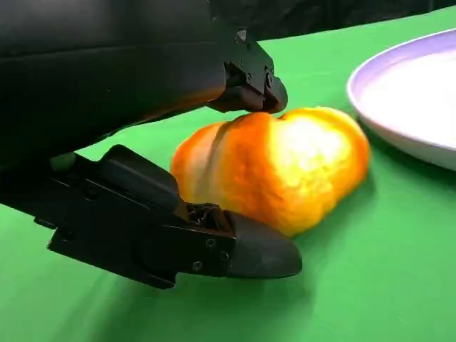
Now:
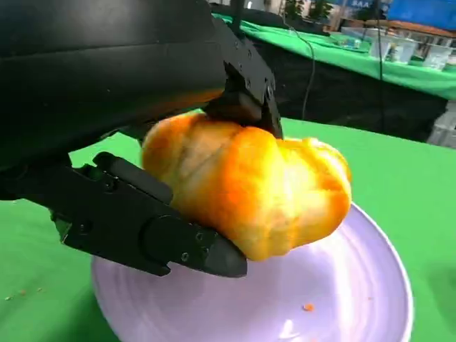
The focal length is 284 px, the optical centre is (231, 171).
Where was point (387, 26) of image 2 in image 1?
out of view
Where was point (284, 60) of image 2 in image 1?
out of view
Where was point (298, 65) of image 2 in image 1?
out of view
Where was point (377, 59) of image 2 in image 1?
out of view
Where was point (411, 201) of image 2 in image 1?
out of view
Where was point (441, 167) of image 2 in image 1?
out of view
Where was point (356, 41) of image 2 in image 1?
out of view
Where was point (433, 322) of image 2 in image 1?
out of view
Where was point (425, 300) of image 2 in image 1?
out of view
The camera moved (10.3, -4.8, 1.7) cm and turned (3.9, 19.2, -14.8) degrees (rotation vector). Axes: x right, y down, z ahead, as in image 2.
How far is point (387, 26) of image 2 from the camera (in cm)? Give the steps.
Match in image 1: out of view, so can't triangulate
Depth by eye ≈ 83.2 cm
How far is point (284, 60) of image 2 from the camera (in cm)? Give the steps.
Match in image 1: out of view, so can't triangulate
Depth by eye ≈ 80.2 cm
